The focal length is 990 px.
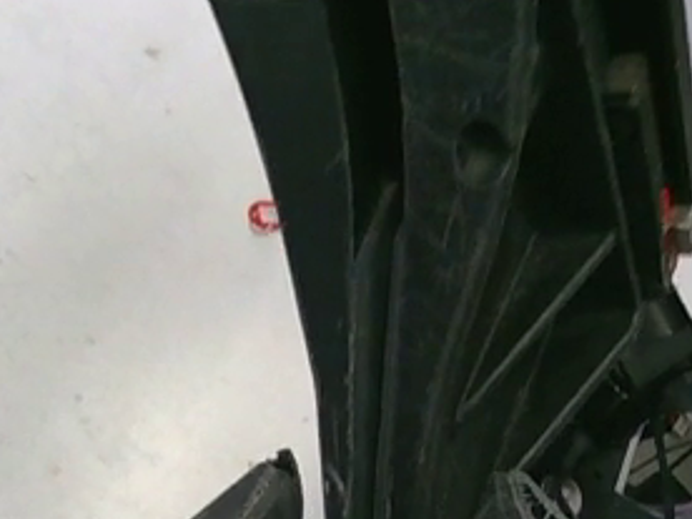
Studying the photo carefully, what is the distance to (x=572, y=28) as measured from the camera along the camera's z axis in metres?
0.149

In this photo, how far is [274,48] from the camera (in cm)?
15.7

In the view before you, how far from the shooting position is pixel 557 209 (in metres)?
0.175

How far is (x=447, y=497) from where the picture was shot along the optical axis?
0.158 meters

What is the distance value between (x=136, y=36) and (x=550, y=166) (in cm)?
60.1

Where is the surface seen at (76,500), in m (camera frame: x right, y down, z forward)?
(-0.140, 0.125, 0.512)

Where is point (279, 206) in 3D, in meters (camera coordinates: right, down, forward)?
(-0.011, -0.008, 0.164)

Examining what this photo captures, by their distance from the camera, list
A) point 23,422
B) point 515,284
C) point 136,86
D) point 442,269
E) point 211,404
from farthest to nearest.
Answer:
1. point 136,86
2. point 211,404
3. point 23,422
4. point 515,284
5. point 442,269

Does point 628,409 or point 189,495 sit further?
point 628,409

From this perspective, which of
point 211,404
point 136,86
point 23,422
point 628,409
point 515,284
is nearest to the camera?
point 515,284

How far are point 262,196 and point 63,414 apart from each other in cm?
21.1

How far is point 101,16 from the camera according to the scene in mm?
724

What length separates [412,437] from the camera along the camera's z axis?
0.153 meters

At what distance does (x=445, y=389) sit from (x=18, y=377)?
1.434ft

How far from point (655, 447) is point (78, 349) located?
0.383 meters

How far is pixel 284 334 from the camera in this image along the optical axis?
0.618 m

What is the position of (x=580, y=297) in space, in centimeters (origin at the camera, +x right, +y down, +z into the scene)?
(4.5, 0.7, 18.7)

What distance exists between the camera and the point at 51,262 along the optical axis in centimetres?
59.2

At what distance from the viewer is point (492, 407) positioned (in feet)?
0.552

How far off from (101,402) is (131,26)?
0.990 ft

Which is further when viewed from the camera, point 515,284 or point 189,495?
point 189,495

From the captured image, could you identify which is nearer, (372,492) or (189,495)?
(372,492)

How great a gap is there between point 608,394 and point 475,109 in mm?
516
